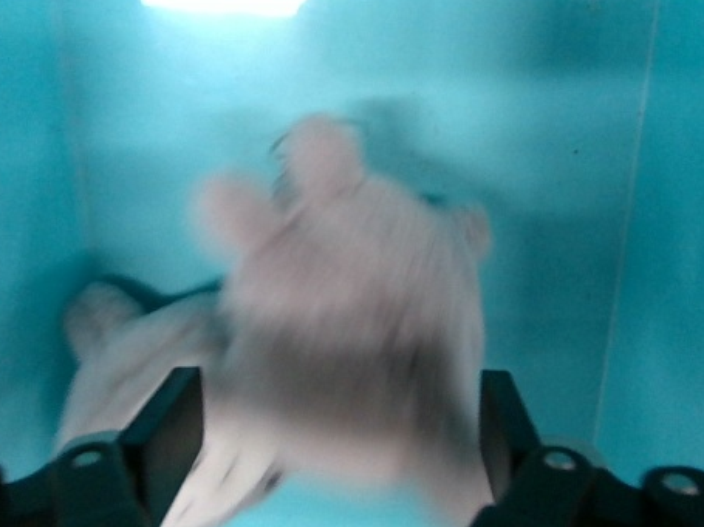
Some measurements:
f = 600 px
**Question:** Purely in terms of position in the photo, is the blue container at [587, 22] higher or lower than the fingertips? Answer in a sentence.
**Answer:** The blue container at [587, 22] is higher in the photo.

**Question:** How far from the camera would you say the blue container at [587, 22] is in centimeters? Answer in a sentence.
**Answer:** The range from the camera to the blue container is 21.7cm.

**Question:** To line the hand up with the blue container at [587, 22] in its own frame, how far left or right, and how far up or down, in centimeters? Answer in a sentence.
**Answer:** Aligning the claw with the blue container at [587, 22] in the gripper's frame takes 8.6cm to the right and 11.7cm up.

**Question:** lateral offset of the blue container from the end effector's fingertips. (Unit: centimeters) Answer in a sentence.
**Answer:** For the fingers to line up with the blue container, the hand should shift 8.6cm to the right.

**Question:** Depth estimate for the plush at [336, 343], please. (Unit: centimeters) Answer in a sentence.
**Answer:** The plush appears at a camera distance of 16.1cm.

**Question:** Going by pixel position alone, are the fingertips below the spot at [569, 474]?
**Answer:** No.

